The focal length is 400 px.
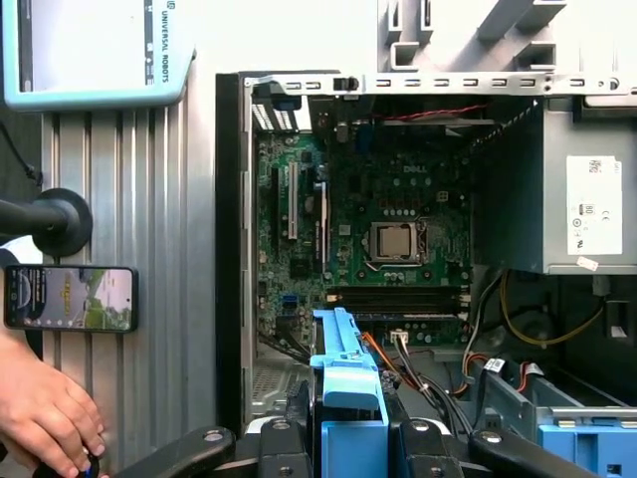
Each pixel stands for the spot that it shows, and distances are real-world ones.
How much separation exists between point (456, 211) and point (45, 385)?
521mm

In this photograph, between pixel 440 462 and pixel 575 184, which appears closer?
pixel 440 462

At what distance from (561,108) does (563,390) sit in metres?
0.25

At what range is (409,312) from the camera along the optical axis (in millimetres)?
446

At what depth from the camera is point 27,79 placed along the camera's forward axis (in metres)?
0.45

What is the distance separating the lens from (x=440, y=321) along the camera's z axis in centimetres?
45.0

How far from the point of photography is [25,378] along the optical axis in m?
0.46

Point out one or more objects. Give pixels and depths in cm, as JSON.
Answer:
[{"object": "phone", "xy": [69, 299], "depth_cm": 46.6}]

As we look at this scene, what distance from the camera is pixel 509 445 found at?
100 mm

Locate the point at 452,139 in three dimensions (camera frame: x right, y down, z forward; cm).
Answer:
(13.4, -10.4, 39.4)

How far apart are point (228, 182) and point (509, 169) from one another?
262 mm

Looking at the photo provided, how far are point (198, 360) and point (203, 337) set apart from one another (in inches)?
1.17

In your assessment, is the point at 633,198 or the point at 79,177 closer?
the point at 633,198

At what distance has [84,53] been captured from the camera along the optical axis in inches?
17.65

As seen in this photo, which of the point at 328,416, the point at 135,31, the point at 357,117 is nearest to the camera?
the point at 328,416

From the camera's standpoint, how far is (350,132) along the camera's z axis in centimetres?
43.9

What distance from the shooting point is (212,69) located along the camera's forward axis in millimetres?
472

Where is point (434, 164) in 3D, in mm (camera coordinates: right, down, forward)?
(133, -90, 450)
